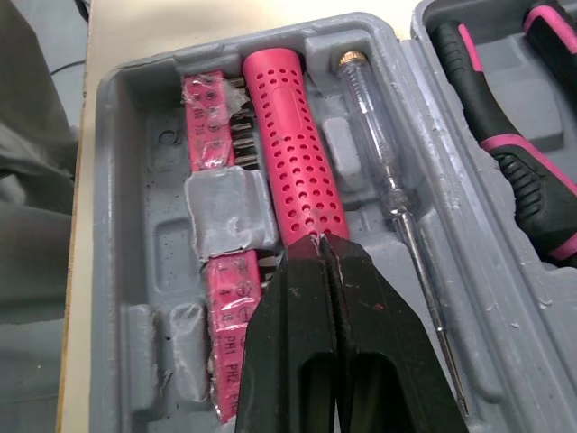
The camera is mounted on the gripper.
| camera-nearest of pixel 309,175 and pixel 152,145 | Pixel 309,175 |
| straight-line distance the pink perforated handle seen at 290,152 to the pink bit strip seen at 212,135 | 3.0 centimetres |
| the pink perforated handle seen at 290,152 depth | 12.4 centimetres |
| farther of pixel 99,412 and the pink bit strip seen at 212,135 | The pink bit strip seen at 212,135 |
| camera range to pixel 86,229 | 14.0 centimetres |
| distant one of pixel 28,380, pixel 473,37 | Pixel 28,380 |
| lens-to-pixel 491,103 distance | 12.5 centimetres |
